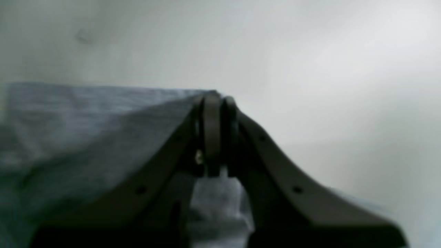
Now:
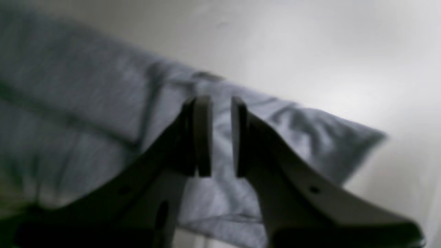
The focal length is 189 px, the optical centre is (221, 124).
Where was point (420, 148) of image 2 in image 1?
[440, 183]
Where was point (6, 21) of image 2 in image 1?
out of view
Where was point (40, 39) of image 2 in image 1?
out of view
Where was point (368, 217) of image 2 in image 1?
on the gripper
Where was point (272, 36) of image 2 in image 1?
[190, 57]
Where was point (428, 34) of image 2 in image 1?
out of view
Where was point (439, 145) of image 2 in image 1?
out of view
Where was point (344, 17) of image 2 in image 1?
out of view
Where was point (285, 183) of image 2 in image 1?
on the gripper
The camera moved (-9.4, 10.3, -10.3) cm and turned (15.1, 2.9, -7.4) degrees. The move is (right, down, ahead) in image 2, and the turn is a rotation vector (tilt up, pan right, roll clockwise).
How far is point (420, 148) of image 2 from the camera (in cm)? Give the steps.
In image 1: (440, 183)
Lens distortion: too large to triangulate
Estimated depth ≈ 27.9 cm
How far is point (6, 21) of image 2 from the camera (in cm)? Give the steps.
In image 1: out of view, so can't triangulate
Estimated depth ≈ 20.1 cm
